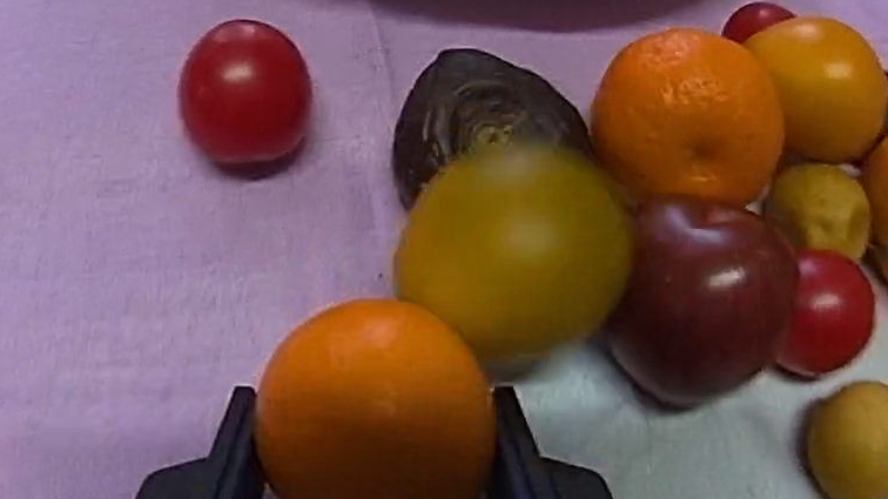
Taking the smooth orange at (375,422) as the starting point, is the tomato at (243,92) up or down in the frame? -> Up.
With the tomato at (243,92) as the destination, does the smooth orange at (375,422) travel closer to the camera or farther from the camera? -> Farther.
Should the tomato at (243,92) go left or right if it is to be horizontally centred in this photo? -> Right.
